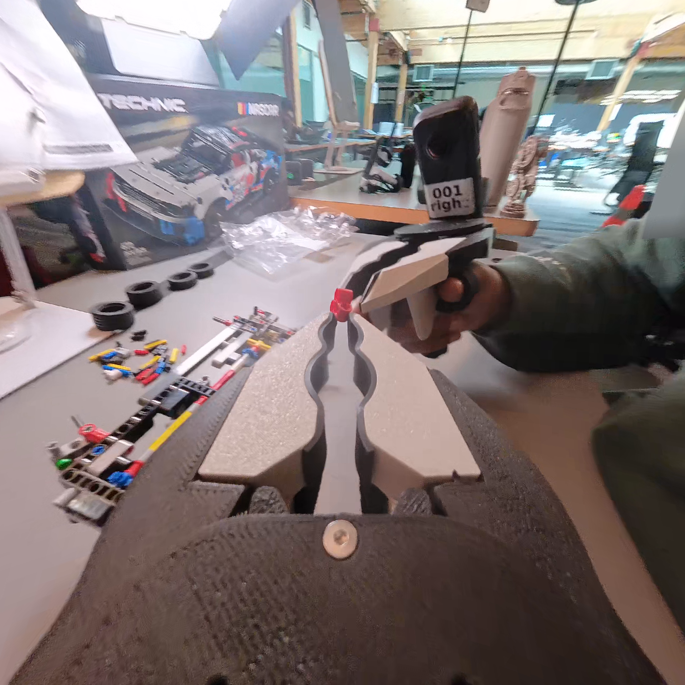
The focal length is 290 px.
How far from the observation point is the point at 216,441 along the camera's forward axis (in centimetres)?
7.1

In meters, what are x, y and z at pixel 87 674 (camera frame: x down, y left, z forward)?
(0.043, 0.033, 0.037)

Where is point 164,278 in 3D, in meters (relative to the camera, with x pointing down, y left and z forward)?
(-0.108, 0.301, 0.486)

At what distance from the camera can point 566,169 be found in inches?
186.67

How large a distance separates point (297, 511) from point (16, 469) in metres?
0.22

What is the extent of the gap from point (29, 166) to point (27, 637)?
403mm

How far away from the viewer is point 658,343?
32.2cm

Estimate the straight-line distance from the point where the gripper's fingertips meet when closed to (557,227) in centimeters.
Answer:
392.6

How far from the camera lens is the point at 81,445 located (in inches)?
6.81

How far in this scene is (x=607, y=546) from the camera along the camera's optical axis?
0.609 feet

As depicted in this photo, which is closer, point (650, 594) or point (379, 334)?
point (379, 334)

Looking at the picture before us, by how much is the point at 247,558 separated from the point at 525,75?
84.5 centimetres

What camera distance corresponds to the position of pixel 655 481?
0.627 feet

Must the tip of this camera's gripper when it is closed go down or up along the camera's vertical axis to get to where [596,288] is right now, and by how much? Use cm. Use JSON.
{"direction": "up", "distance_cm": 3.9}

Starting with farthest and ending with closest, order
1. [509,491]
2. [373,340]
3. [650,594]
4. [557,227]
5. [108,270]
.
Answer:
[557,227] > [108,270] > [650,594] > [373,340] > [509,491]

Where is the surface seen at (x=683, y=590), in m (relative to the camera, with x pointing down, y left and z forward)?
(0.138, -0.190, 0.160)

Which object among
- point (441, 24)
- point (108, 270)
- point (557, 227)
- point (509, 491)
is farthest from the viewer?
point (441, 24)

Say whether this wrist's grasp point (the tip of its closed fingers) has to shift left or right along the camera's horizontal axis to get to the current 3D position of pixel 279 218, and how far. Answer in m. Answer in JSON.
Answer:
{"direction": "left", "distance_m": 0.136}

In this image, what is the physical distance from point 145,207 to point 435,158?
49.0 centimetres

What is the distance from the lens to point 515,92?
0.58m

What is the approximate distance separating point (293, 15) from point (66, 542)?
6331mm

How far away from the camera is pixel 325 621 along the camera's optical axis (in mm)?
41

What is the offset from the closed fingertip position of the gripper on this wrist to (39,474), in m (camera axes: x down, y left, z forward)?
(0.112, 0.223, 0.059)

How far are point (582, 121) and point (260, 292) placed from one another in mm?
6669

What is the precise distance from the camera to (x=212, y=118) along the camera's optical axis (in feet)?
1.68

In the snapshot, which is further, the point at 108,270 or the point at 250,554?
the point at 108,270

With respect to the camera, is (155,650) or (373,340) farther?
(373,340)
